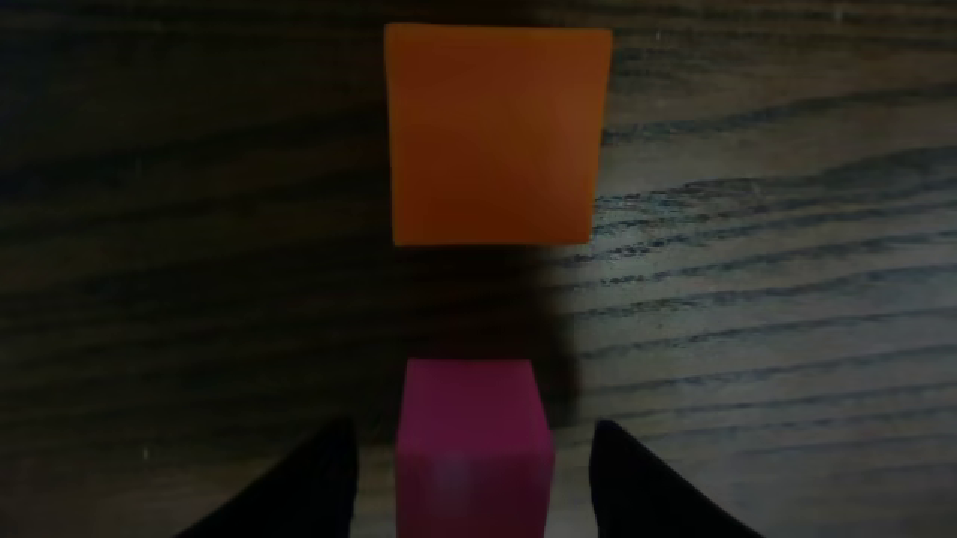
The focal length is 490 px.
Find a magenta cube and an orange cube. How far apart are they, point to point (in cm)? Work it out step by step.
Magenta cube: pixel (471, 440), depth ≈ 7.7 cm
Orange cube: pixel (497, 133), depth ≈ 6.5 cm
Offset across the image ≈ 4.6 cm
Depth offset = 7.7 - 6.5 = 1.2 cm
Straight-line distance = √(offset across the image² + depth offset²) = √(4.6² + 1.2²) = 4.8 cm
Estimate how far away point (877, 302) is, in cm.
9.8
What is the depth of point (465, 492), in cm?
7.7
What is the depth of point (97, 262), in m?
0.087
